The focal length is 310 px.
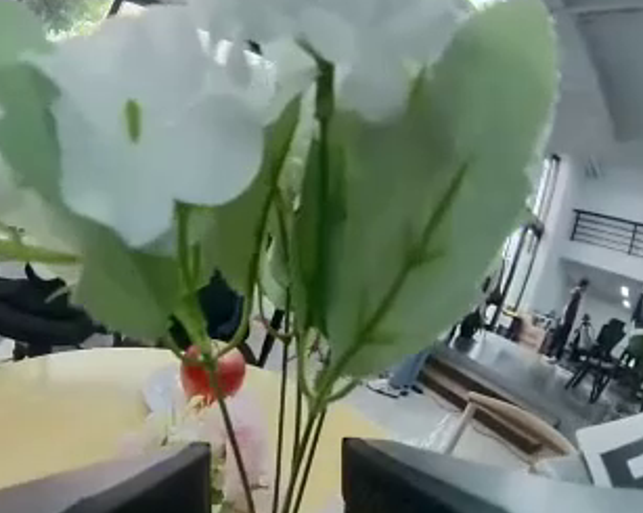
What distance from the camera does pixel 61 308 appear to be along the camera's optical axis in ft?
3.182

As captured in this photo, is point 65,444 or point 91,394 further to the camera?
point 91,394

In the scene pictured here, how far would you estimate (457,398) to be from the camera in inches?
99.18

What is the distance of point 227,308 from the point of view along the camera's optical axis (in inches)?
52.19

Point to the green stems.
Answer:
(302,453)

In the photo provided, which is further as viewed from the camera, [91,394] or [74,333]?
[74,333]

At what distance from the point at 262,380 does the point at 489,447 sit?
246.4 cm

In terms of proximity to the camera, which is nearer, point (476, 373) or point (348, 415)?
point (348, 415)

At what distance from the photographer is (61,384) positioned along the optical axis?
269 mm

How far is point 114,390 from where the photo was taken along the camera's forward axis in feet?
0.986

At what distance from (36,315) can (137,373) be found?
0.914m

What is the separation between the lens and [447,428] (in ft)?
6.923

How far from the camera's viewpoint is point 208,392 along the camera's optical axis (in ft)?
1.076

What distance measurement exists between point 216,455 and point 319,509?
0.452ft

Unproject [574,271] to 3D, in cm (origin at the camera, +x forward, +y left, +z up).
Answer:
(503.0, -459.3, -15.6)

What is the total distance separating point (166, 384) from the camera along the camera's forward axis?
0.346 m

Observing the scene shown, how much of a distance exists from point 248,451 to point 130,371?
0.246 metres

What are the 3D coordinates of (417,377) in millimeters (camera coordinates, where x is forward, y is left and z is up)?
(2894, -956, -1158)
